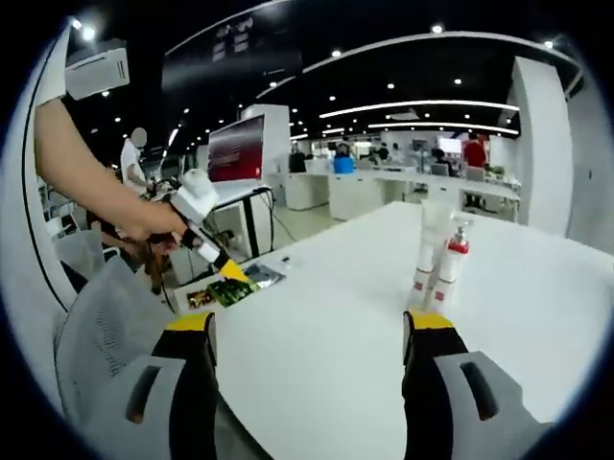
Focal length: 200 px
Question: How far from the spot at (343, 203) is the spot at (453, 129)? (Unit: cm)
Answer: 466.3 cm.

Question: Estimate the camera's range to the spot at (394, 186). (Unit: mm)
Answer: 3254 mm.

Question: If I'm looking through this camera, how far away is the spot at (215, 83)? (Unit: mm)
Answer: 507 mm.

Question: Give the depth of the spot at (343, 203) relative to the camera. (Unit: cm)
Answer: 315.0 cm.

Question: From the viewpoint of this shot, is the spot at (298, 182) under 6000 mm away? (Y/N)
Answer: Y.

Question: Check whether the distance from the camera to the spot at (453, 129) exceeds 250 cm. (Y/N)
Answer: Y.

